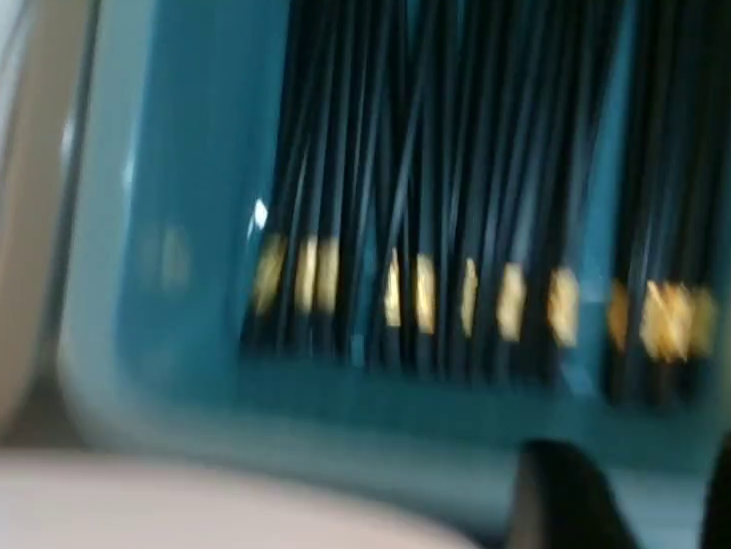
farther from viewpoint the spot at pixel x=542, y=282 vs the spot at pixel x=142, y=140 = spot at pixel x=542, y=282
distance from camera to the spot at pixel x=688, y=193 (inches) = 11.8
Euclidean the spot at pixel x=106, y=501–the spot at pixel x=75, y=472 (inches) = 0.6
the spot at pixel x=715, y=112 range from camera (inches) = 11.8
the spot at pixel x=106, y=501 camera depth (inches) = 11.4
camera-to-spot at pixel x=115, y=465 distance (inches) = 11.3
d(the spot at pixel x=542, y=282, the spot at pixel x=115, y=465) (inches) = 5.9
